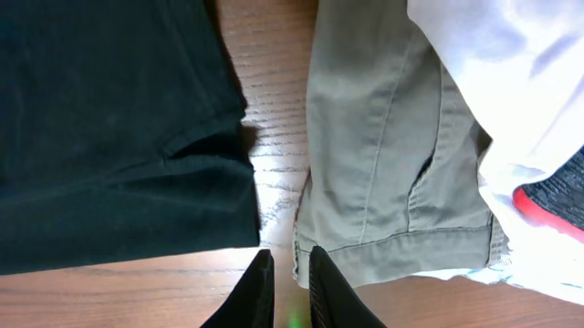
**Question:** Measured only along the gripper's pointing direction, how far away from the fingertips is the black cloth @ (126, 169)?
[1] 14.4 centimeters [2] 4.0 centimeters [3] 9.4 centimeters [4] 6.2 centimeters
**Answer:** [3]

**Question:** Should you shift left or right to be lined up with the black cloth @ (126, 169)?
[1] left [2] right
**Answer:** [1]

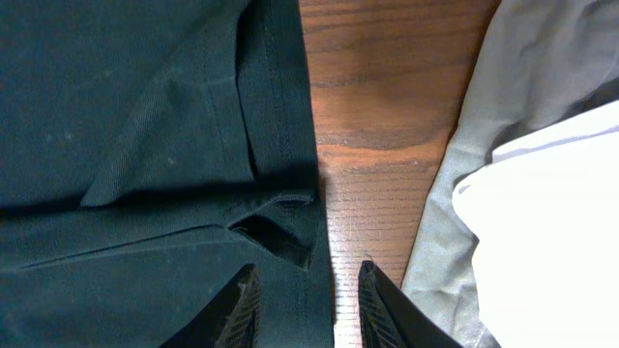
**Question:** Measured only along the gripper's pointing direction, how far away from the fingertips is the black garment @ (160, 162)?
[1] 39.5 centimeters [2] 19.4 centimeters [3] 9.5 centimeters
**Answer:** [3]

**Question:** Should you shift left or right to be lined up with the black garment?
[1] left [2] right
**Answer:** [1]

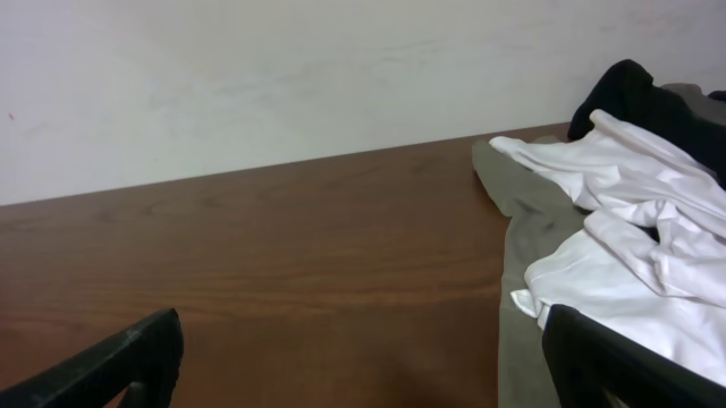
**Question:** Measured only along the gripper's pointing direction, how far away from the fingertips is the white cloth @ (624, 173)?
[1] 40.5 centimeters [2] 26.3 centimeters
**Answer:** [2]

**Question:** Should you shift left or right to be lined up with the white cloth?
[1] right [2] left
**Answer:** [1]

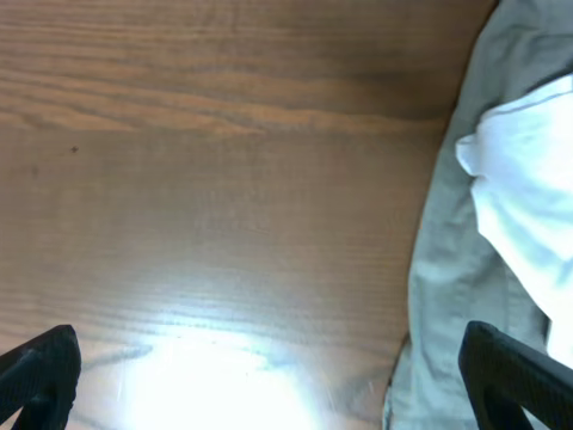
**Question:** Measured only along the gripper's pointing direction, how far away from the fingertips is the white cloth @ (554, 154)?
[1] 18.7 centimeters [2] 31.9 centimeters [3] 54.3 centimeters [4] 11.0 centimeters
**Answer:** [1]

**Question:** Should you shift left or right to be lined up with the white cloth @ (554, 154)?
[1] right [2] left
**Answer:** [1]

